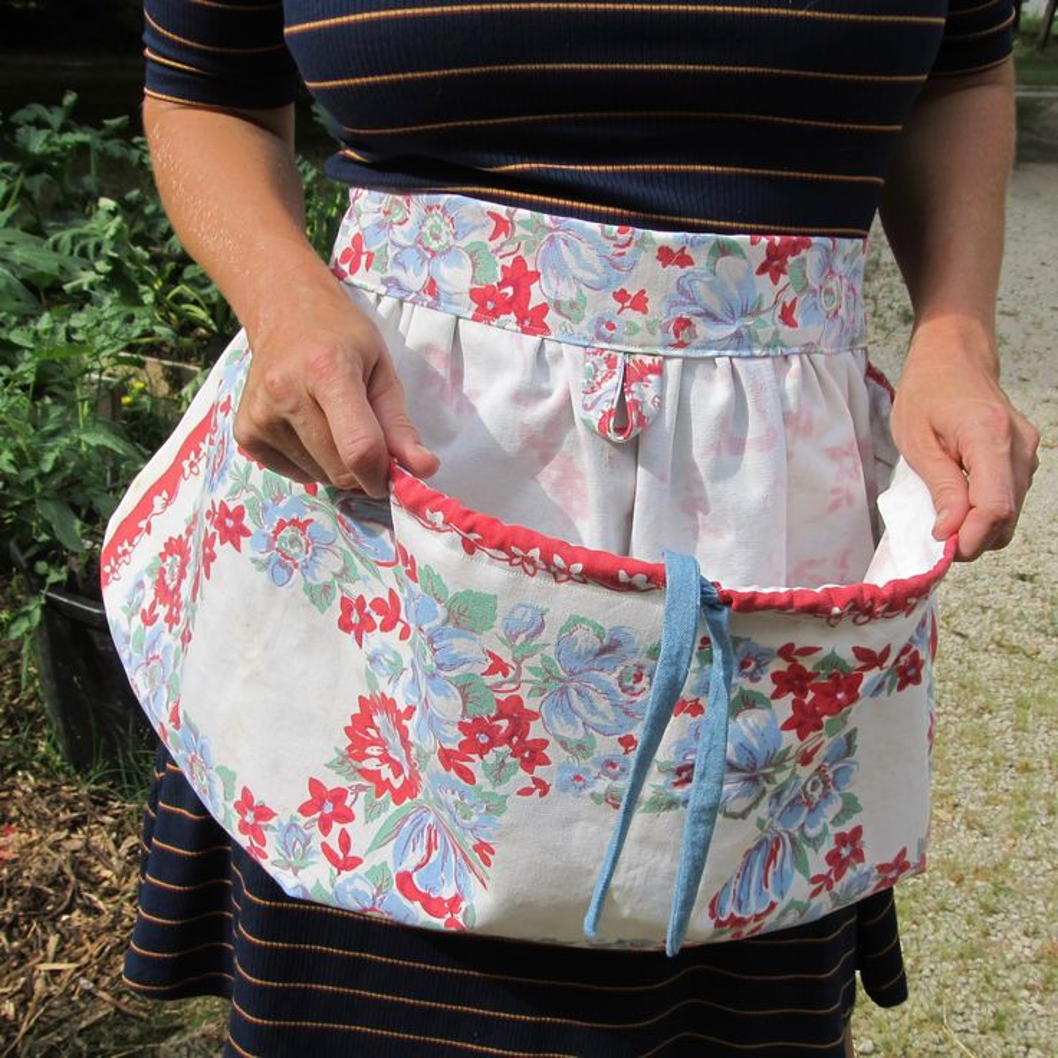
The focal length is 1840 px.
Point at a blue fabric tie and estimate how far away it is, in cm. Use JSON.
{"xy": [653, 729], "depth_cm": 89.0}
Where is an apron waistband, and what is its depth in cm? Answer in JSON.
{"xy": [607, 279], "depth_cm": 97.4}
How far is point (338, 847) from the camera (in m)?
0.995
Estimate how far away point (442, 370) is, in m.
0.993
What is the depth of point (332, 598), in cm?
98.4
